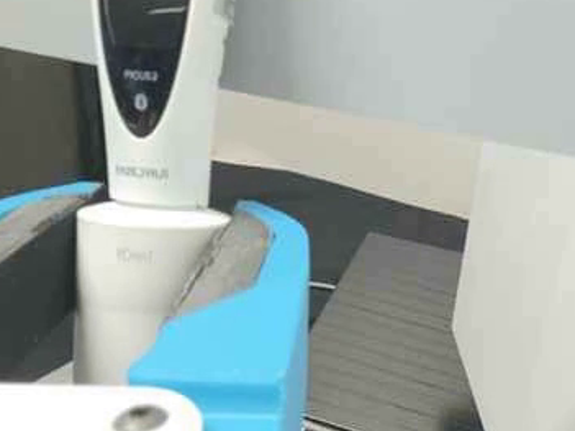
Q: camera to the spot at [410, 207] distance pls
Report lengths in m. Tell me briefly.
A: Its depth is about 1.091 meters.
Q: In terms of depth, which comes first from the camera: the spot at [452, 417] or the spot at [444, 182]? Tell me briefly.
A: The spot at [452, 417].
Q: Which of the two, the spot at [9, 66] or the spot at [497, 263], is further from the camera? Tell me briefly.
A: the spot at [9, 66]
